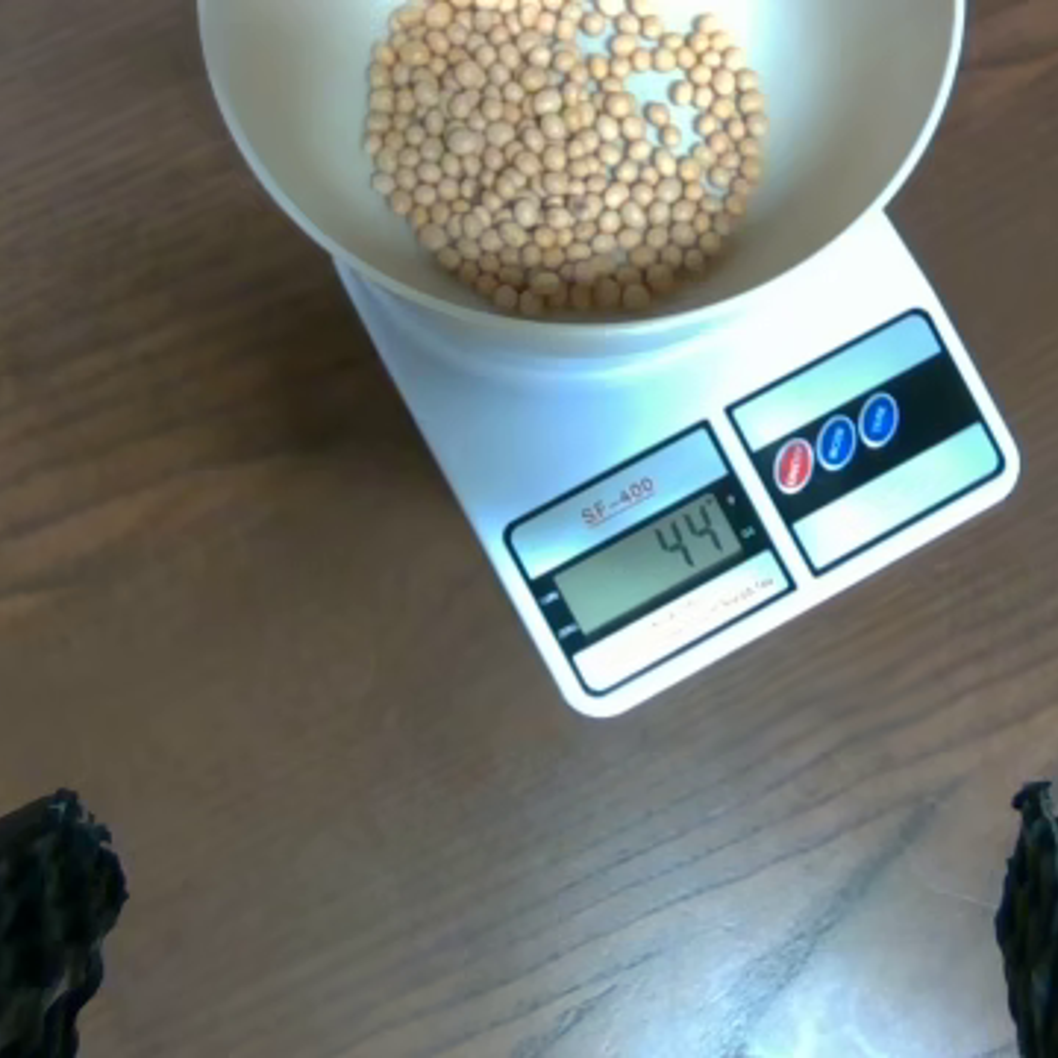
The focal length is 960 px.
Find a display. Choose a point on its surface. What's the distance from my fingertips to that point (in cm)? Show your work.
Where the fingertips would meet: at (559, 868), depth ≈ 9.5 cm
Display: at (686, 545), depth ≈ 27.2 cm
Ahead = object depth − fingertip depth = 27.2 − 9.5 = 17.7 cm
Right of the fingertips ≈ 3.4 cm
Down from the fingertips ≈ -3.0 cm
Total distance = √(ahead² + right² + down²) = √(17.7² + 3.4² + (-3.0)²) = 18.3 cm
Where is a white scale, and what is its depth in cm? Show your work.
Pixel: (692, 486)
Edge pixels: (461, 502), (911, 259)
Apparent span = √((911 − 461)² + (502 − 259)²) = 511 px
Real span ≈ 15.1 cm
Distance from the camera = focal length × real span / apparent span = 960 × 15.1 / 511 = 28.4 cm
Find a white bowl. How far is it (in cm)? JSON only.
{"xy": [856, 57], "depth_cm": 23.6}
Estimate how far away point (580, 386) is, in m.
0.27
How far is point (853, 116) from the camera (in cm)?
23.3
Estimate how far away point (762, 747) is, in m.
0.28
